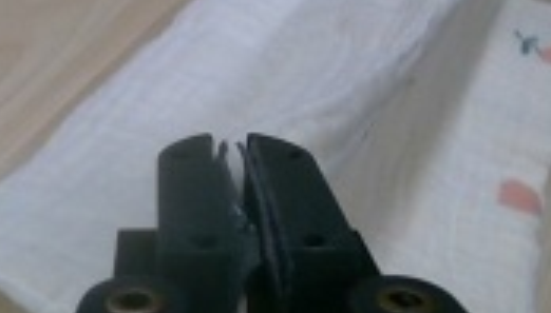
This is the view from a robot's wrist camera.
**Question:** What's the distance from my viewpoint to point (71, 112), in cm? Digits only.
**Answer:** 21.2

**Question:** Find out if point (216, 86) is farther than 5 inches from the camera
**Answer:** Yes.

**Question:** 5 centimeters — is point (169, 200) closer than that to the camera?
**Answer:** No.

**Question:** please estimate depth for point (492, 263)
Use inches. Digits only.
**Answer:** 9.1

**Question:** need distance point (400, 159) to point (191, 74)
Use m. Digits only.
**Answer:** 0.078

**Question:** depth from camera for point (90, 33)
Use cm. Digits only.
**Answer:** 23.7

